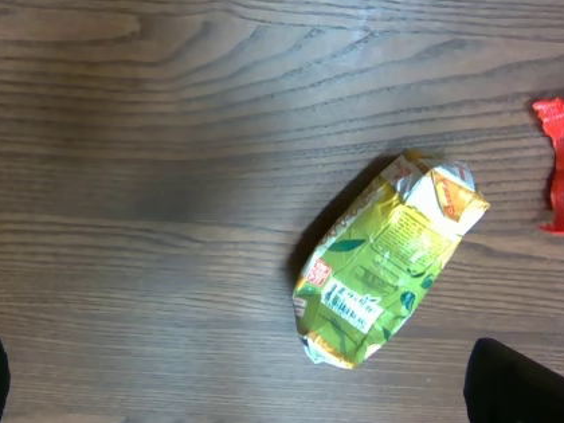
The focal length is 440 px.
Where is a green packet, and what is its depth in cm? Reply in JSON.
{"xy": [382, 254], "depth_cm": 24.5}
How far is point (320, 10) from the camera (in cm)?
24.4
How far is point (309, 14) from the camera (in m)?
0.245
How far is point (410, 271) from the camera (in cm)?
24.3
